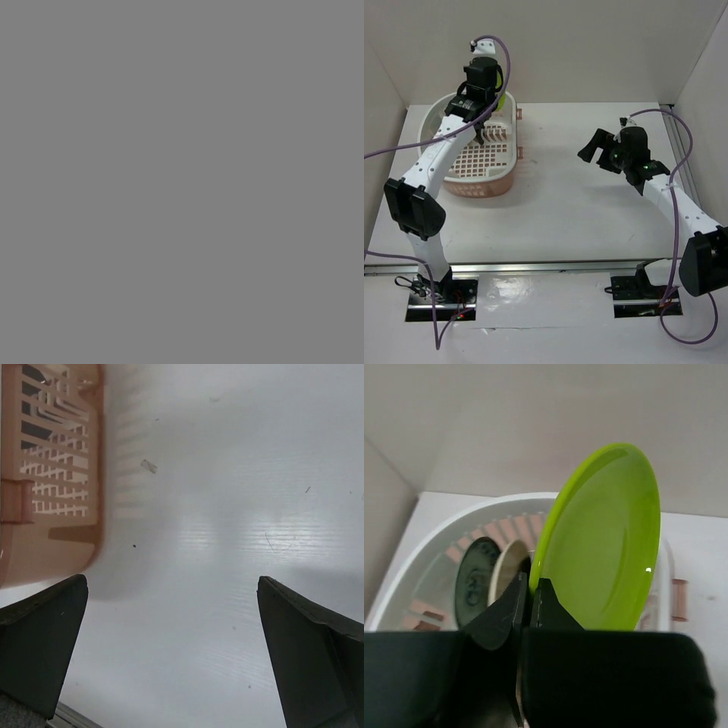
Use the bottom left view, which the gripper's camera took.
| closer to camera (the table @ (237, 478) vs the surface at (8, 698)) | surface at (8, 698) |
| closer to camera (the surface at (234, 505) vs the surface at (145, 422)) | surface at (234, 505) |
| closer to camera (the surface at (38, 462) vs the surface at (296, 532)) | surface at (296, 532) |
